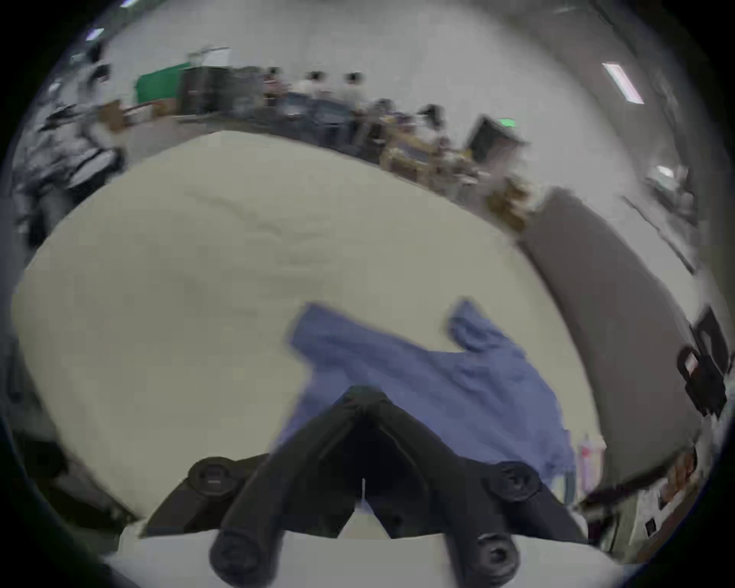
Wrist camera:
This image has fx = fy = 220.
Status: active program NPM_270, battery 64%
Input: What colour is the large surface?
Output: Cream or pale beige
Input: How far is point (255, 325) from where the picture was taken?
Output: 28.9 cm.
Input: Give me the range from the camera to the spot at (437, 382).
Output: 32.3 cm.
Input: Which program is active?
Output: NPM_270
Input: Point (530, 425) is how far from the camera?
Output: 31.0 cm.
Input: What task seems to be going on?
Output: Handling or folding a garment
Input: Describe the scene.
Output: A dark gripper reaches over a large cream surface with a crumpled blue piece of fabric lying on it. Behind it is a big, blurry room with pale walls, people and equipment in the background. A grey panel-like object stands along the right side.
